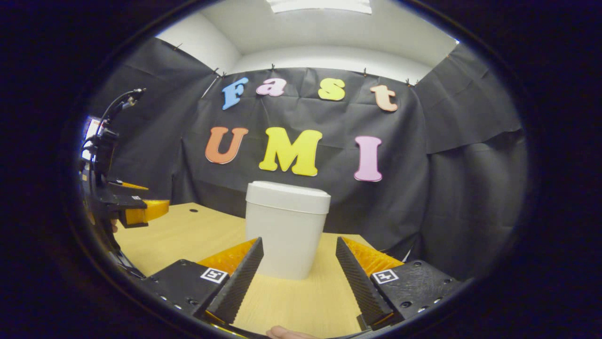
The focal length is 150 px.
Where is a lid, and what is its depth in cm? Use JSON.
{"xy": [273, 194], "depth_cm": 31.0}
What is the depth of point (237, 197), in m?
0.85
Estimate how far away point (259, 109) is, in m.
0.94
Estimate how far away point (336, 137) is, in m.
0.87
